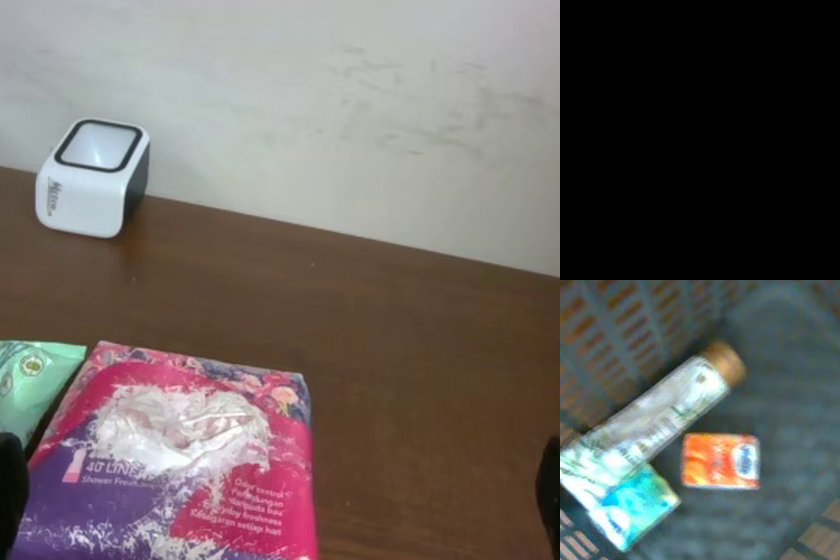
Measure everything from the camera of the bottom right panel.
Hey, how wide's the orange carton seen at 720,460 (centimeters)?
I'd say 8.1cm.
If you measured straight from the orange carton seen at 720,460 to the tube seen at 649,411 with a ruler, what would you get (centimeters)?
Somewhere around 8.9cm.
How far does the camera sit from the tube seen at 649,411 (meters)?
Looks like 0.368m.
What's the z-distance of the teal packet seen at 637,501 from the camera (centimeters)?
Approximately 36.4cm.
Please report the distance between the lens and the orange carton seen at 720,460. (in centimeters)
The depth is 39.7cm.
